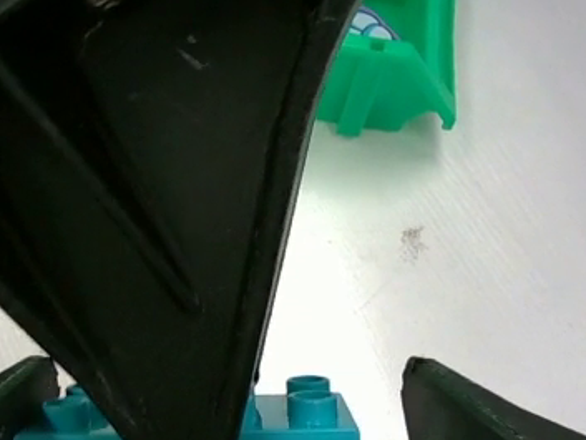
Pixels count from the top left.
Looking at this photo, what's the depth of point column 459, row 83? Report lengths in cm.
~43.3 cm.

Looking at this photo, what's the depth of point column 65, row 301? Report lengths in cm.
~9.8 cm.

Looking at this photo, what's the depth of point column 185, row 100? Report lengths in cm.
~8.8 cm.

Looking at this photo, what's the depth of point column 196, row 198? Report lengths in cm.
~9.2 cm.

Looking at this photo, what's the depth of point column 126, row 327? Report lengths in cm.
~9.8 cm.

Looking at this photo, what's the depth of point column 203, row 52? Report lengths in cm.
~8.6 cm.

